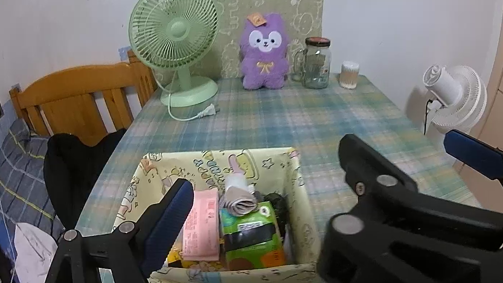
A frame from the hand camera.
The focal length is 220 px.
Input: Would a ruler show the purple plush toy located at column 263, row 56 as wider than 2.8 inches?
Output: yes
Input: The rolled grey-white cloth located at column 239, row 196 or the white fan located at column 453, row 98: which one is farther away from the camera?
Output: the white fan
Input: So how far away from us is the pink packet located at column 201, row 223 in this picture (inches)?
Output: 8.4 inches
Input: From where the camera stands, is the yellow cartoon-print box located at column 304, row 214 or the cotton-swab tub located at column 349, row 74 closer?
Output: the yellow cartoon-print box
Input: I'd like to know the distance between the green desk fan located at column 175, row 39 and the white fan located at column 453, row 98. (in inches)
Output: 35.4 inches
